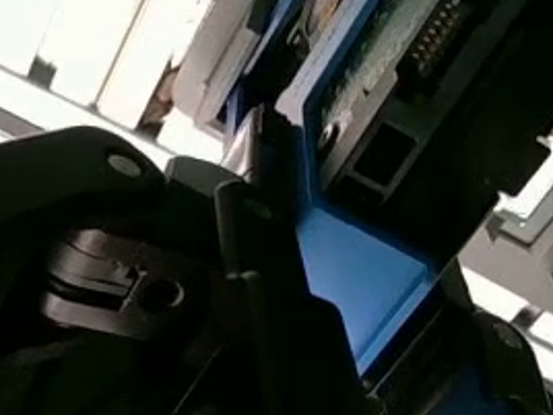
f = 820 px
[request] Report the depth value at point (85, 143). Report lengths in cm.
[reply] about 11.2 centimeters
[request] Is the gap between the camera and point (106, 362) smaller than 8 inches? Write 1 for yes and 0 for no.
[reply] 1
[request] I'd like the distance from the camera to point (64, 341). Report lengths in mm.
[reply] about 103 millimeters
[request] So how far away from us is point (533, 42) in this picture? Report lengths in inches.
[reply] about 4.3 inches
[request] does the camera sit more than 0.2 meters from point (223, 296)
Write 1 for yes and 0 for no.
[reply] 0
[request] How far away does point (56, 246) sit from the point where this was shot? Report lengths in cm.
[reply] about 10.3 centimeters
